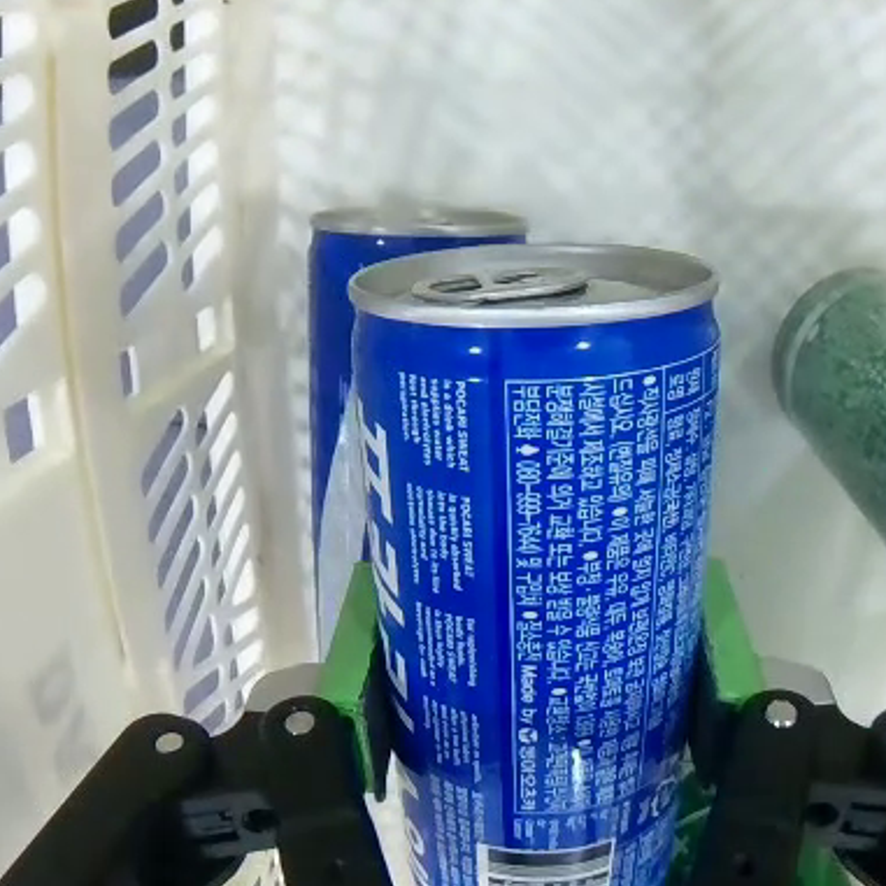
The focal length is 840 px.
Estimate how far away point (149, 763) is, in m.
0.090
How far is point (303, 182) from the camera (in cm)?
21.7
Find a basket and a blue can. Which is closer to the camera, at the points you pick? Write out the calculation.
Basket: pixel (787, 40), depth ≈ 19.9 cm
Blue can: pixel (538, 380), depth ≈ 9.7 cm
Depths: 9.7 < 19.9
Answer: blue can
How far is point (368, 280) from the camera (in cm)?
11.4
